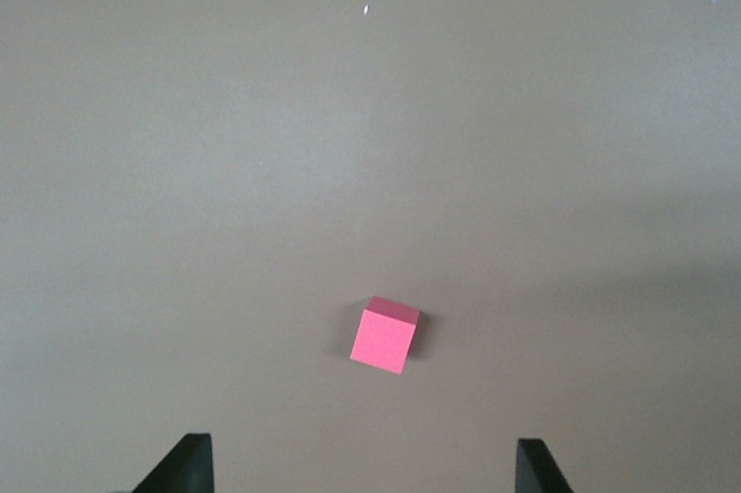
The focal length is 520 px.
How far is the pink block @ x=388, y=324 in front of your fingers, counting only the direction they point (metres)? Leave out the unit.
0.401
